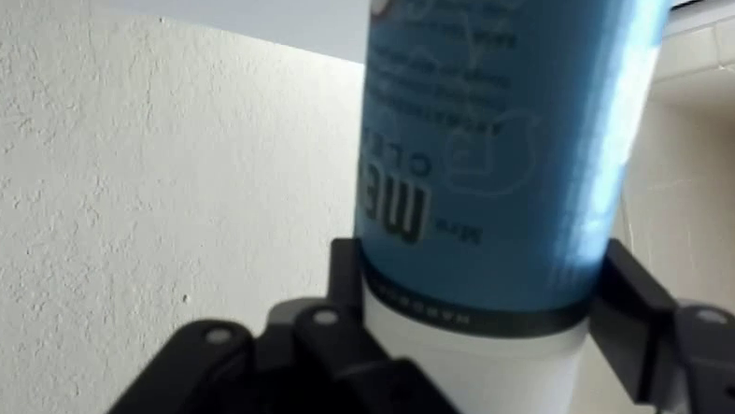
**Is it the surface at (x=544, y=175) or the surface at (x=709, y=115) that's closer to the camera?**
The surface at (x=544, y=175).

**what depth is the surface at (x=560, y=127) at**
12.2 cm.

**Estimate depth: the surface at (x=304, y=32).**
40.5 cm.

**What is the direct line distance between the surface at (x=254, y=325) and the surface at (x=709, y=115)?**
98.2 cm.

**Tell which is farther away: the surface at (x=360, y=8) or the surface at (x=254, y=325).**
The surface at (x=254, y=325).

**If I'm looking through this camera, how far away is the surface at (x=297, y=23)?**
39.4 cm.

